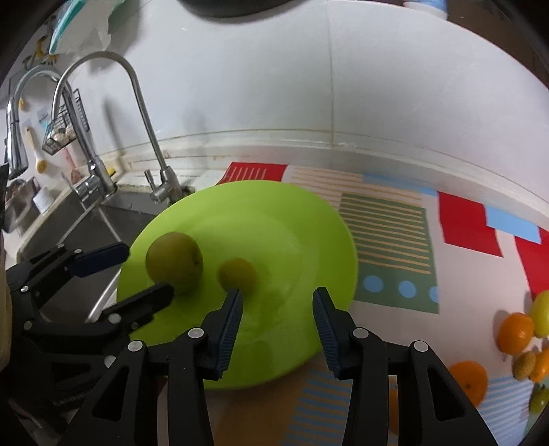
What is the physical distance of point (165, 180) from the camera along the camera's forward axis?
26.9 cm

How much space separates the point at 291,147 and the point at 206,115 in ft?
0.488

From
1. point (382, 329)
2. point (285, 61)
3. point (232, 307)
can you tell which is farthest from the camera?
point (285, 61)

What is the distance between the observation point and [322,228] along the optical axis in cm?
18.5

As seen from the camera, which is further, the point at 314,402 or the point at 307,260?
the point at 307,260

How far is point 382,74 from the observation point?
16.4 centimetres

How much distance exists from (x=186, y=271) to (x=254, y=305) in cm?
5.8

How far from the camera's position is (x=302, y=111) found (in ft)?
0.776

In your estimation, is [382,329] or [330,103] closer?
[382,329]

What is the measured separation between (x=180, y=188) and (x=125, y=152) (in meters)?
0.291

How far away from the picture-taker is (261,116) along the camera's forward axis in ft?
0.851

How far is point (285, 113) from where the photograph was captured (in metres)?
0.246

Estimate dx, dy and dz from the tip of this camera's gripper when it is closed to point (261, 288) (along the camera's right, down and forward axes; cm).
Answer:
(-1.4, 0.4, 3.4)

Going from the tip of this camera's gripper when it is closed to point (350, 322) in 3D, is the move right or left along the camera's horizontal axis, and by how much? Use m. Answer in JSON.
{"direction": "right", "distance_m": 0.031}

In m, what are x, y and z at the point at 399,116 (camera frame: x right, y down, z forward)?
(0.146, -0.143, 0.192)

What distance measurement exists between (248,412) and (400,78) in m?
0.335

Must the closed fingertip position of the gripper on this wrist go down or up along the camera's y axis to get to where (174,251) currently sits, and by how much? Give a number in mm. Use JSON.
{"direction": "up", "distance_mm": 25}

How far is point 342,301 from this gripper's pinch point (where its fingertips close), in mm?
43

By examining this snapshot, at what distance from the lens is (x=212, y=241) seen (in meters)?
0.203

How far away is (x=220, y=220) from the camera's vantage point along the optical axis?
0.725ft

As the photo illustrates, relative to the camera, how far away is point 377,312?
13.9 cm

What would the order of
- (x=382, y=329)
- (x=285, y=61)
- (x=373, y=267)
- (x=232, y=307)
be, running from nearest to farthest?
(x=232, y=307) < (x=382, y=329) < (x=373, y=267) < (x=285, y=61)

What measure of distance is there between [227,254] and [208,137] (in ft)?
0.741

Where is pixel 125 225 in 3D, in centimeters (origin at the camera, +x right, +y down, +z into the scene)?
(-25.8, -1.9, 29.1)

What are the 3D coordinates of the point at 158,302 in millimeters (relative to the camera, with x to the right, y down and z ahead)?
(-74, 41, 112)

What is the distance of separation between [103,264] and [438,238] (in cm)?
31.7

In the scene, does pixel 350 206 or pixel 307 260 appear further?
pixel 350 206
